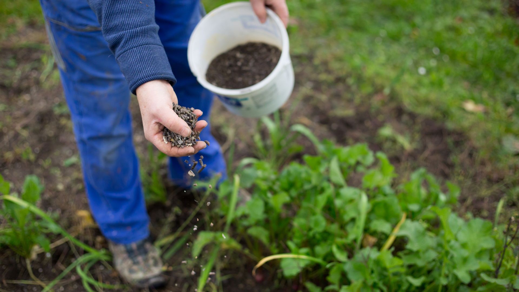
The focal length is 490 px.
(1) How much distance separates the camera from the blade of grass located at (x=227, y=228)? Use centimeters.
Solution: around 143.0 centimeters
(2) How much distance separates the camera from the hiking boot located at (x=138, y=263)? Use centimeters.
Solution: around 149.2 centimeters
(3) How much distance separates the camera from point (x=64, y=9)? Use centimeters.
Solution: around 118.3 centimeters
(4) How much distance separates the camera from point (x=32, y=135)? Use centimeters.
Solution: around 186.0 centimeters
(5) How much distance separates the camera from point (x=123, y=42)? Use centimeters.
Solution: around 105.4 centimeters
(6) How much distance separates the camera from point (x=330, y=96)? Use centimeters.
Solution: around 206.4 centimeters
